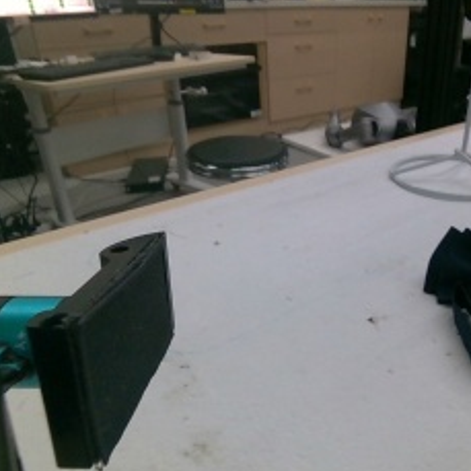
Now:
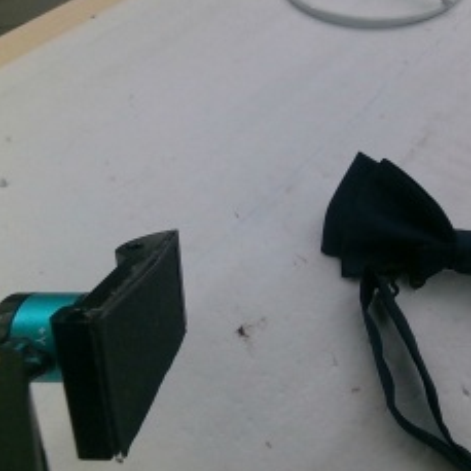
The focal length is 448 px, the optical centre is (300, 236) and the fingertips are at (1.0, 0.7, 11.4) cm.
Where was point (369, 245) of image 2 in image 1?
[457, 279]
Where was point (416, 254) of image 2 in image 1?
out of view
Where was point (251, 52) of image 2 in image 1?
[373, 203]
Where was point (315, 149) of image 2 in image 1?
[417, 247]
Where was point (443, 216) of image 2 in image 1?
out of view
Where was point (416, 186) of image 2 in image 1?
out of view
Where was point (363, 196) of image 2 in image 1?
[453, 250]
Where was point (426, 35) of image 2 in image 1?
out of view
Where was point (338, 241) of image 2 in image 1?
[436, 279]
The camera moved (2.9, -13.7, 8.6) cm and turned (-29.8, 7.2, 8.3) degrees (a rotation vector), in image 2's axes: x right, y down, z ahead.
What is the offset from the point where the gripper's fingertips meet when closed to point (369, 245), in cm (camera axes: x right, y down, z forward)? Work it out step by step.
Same point in image 1: (457, 279)
Lens distortion: small
With the camera's turn undone = (457, 279) rotated by (29.8, -7.2, -8.3) degrees = (395, 15)
Parallax in y = 15 - 245 = -230 px
Pixels from centre = 15 - 236 = -221 px
Depth = (focal length * move down - pixels from centre * move ahead) / parallax = (448 * (-13.7) - (-221) * 8.6) / (-230) = (-6137.6 - (-1900.6)) / (-230) = -4237 / (-230) = 18.4 cm
Right of the camera = (x - centre x) * depth / focal length = (369 - 300) * 18.4 / 448 = 2.8 cm
Down from the camera = (y - centre y) * depth / focal length = (245 - 236) * 18.4 / 448 = 0.4 cm
Offset = (right, down, depth) - fingertips = (2.8, 0.4, 18.4) - (1.0, 0.7, 11.4) = (1.8, -0.3, 7.0) cm
If I closed now, would that point be between the fingertips? no
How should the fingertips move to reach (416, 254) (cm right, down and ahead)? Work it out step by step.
Same point in image 1: out of view, so can't triangulate
Estimated depth: about 17.8 cm
Right of the camera = (x - centre x) * depth / focal length = (416 - 300) * 17.8 / 448 = 4.6 cm
Down from the camera = (y - centre y) * depth / focal length = (254 - 236) * 17.8 / 448 = 0.7 cm
Offset = (right, down, depth) - fingertips = (4.6, 0.7, 17.8) - (1.0, 0.7, 11.4) = (3.6, 0.0, 6.4) cm
If I closed now, would that point be between the fingertips? no
